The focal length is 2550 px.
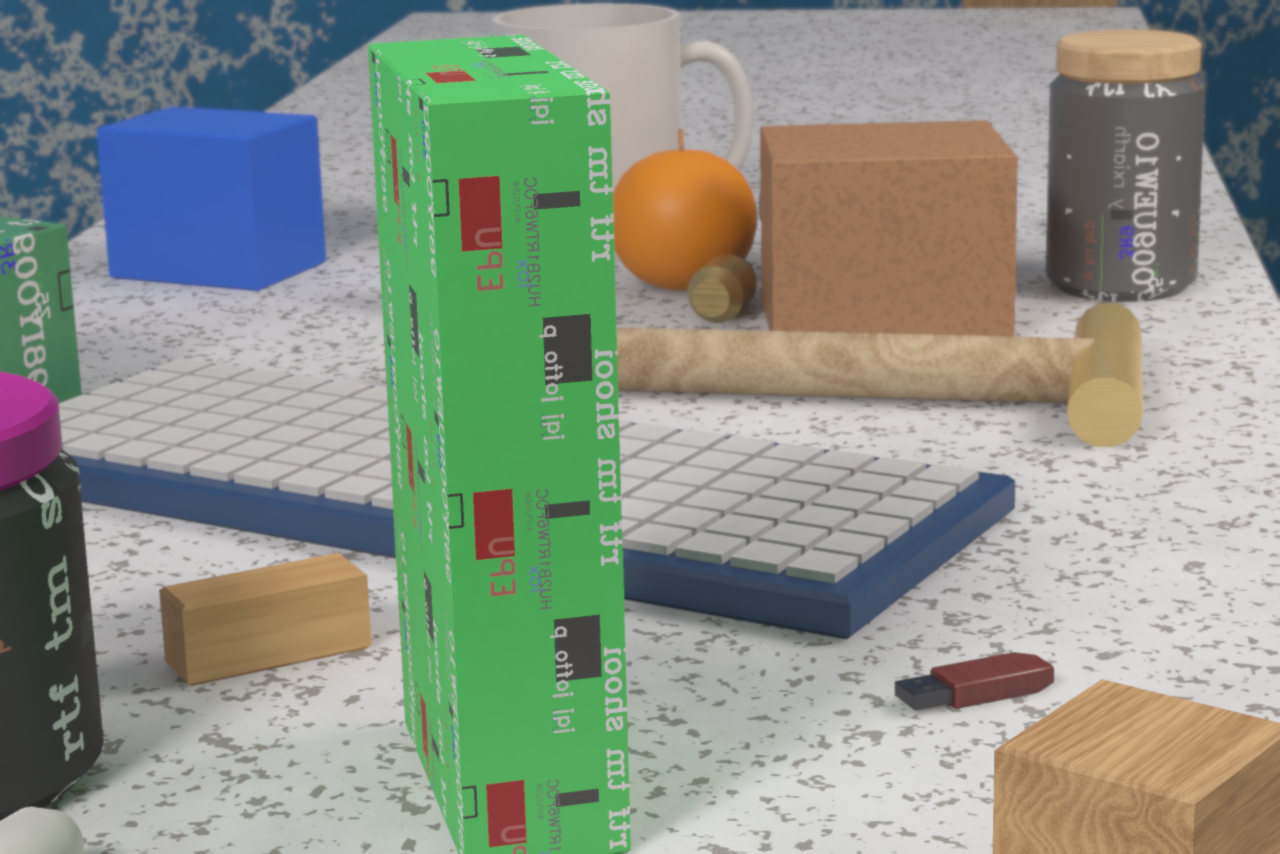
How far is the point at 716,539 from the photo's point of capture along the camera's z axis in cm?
79.0

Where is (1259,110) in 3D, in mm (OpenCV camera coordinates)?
(930, -475, 3834)

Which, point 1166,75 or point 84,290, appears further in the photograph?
point 84,290

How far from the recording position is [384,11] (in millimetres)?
3150

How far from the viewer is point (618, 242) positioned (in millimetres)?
1155

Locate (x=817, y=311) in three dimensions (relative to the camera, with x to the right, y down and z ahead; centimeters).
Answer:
(7.4, -4.8, 106.2)

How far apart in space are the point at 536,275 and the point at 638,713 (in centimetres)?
17.3

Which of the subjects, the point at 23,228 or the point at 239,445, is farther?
the point at 23,228

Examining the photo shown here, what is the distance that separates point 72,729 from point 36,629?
0.032 m

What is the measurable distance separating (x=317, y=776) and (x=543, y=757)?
8.7cm

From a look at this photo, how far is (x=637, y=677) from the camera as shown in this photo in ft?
2.393

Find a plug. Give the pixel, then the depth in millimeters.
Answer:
[722, 288], 1099 millimeters

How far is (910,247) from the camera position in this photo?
1.055 metres

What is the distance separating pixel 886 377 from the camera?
97.9cm

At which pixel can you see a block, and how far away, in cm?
[212,197], 118.3 cm

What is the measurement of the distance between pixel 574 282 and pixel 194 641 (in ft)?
0.682

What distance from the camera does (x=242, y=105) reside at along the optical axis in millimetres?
3095

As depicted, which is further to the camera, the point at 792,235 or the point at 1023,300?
the point at 1023,300

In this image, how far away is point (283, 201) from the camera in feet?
3.933
